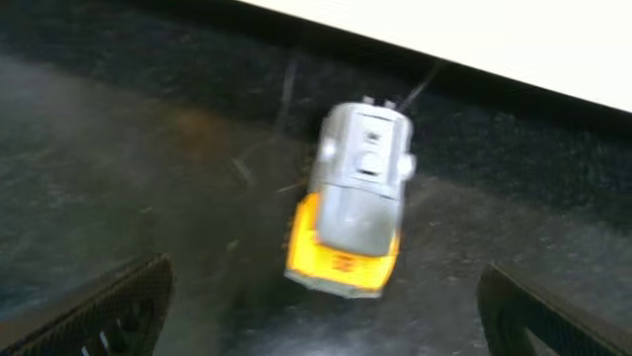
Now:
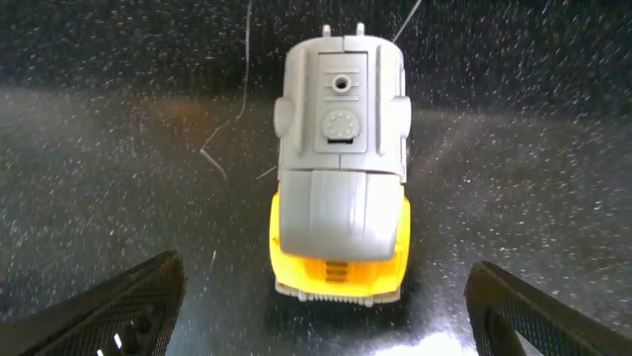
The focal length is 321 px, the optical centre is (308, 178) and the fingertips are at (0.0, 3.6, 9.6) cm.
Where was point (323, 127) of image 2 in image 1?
[358, 161]
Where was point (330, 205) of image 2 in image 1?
[355, 212]
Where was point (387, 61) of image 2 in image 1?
[402, 129]
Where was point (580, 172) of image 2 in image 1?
[507, 233]
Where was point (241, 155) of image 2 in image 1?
[267, 171]
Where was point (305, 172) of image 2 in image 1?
[341, 188]
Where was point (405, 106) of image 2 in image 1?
[409, 160]
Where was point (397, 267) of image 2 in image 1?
[383, 271]
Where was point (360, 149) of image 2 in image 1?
[379, 181]
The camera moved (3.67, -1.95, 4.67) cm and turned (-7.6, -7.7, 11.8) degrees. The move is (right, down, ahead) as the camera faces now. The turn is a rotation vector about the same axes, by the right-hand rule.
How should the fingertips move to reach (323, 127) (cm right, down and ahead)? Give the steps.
In image 1: (358, 161)
Lens distortion: small
Corrected for the turn = (358, 161) rotated by (7.6, 7.7, -11.8) degrees = (395, 102)
Disparity in x = 395 - 323 = 72 px
Pixels from centre = 395 - 308 = 87 px
Depth = (focal length × move right - pixels from centre × move ahead) / disparity = (321 × 3.67 - 87 × 4.67) / 72 = (1178.07 - 406.29) / 72 = 771.78 / 72 = 10.7 cm
Right of the camera = (x - centre x) × depth / focal length = (323 - 308) × 10.7 / 321 = 0.5 cm
Down from the camera = (y - centre y) × depth / focal length = (127 - 178) × 10.7 / 321 = -1.7 cm
Offset = (right, down, depth) - fingertips = (0.5, -1.7, 10.7) - (0.0, 3.6, 9.6) = (0.5, -5.3, 1.1) cm
Would the fingertips close on that exact spot? no
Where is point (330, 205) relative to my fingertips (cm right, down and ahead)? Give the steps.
In image 1: (355, 212)
Lens distortion: small
Corrected for the turn = (355, 212) rotated by (7.6, 7.7, -11.8) degrees = (402, 155)
Disparity in x = 402 - 330 = 72 px
Pixels from centre = 402 - 308 = 94 px
Depth = (focal length × move right - pixels from centre × move ahead) / disparity = (321 × 3.67 - 94 × 4.67) / 72 = (1178.07 - 438.98) / 72 = 739.09 / 72 = 10.3 cm
Right of the camera = (x - centre x) × depth / focal length = (330 - 308) × 10.3 / 321 = 0.7 cm
Down from the camera = (y - centre y) × depth / focal length = (205 - 178) × 10.3 / 321 = 0.9 cm
Offset = (right, down, depth) - fingertips = (0.7, 0.9, 10.3) - (0.0, 3.6, 9.6) = (0.7, -2.7, 0.7) cm
Would the fingertips close on that exact spot? no
